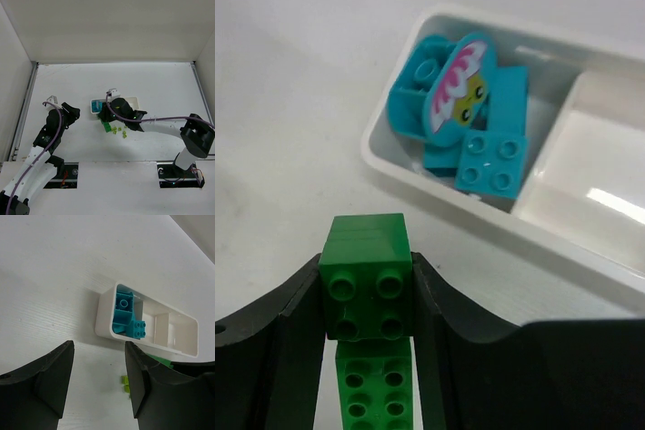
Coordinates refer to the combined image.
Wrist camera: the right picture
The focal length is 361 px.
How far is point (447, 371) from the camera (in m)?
0.06
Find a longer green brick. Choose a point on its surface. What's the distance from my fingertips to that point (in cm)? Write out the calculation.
Where the fingertips would meet: at (370, 261), depth: about 14.9 cm
Longer green brick: at (374, 394), depth: about 14.4 cm
Forward = object depth - fingertip depth = 14.4 - 14.9 = -0.5 cm
Right of the fingertips: about 0.2 cm
Down from the fingertips: about 5.3 cm
Total distance = sqrt(forward^2 + right^2 + down^2) = sqrt((-0.5)^2 + 0.2^2 + 5.3^2) = 5.3 cm
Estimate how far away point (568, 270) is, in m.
0.21
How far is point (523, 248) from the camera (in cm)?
22.2
